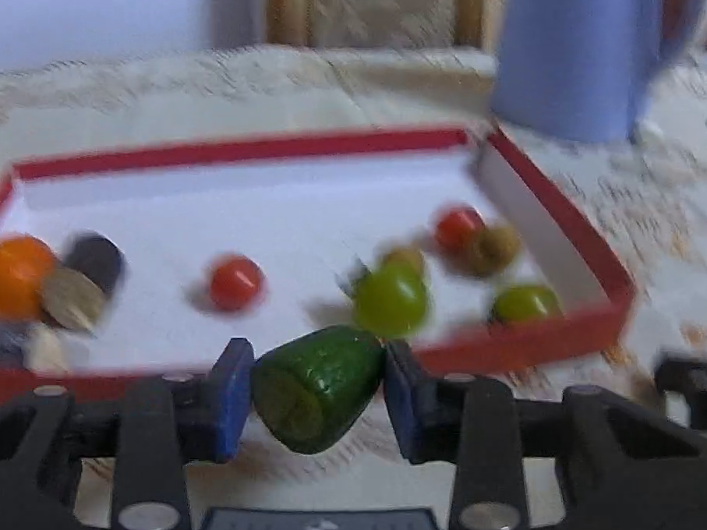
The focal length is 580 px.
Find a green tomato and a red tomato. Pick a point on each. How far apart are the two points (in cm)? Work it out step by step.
Green tomato: at (521, 303), depth ≈ 23.1 cm
Red tomato: at (235, 282), depth ≈ 25.6 cm
Difference in the image plane ≈ 12.2 cm
Depth difference = 25.6 − 23.1 = 2.5 cm
Total distance = √(difference in the image plane² + depth difference²) = √(12.2² + 2.5²) = 12.5 cm
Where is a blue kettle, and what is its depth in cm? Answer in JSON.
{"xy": [581, 50], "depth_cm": 42.6}
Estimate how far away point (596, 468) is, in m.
0.069
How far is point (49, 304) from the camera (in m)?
0.240
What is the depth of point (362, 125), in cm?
47.3
